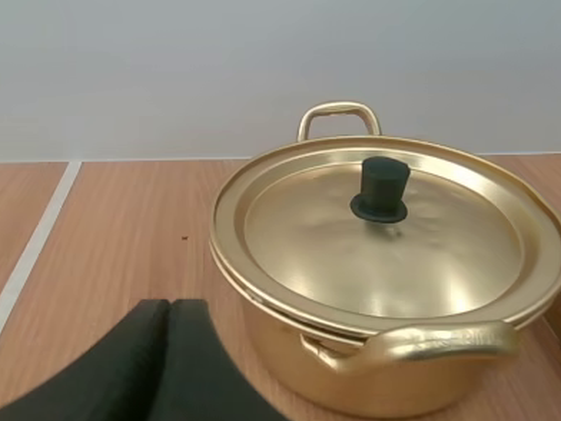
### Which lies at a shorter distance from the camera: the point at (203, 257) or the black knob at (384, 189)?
the black knob at (384, 189)

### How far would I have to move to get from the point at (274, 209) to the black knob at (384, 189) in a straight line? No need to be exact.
6 centimeters

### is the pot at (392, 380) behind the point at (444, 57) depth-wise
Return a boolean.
false

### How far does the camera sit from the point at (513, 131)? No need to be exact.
49 centimeters

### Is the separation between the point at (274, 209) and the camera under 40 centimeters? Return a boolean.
true

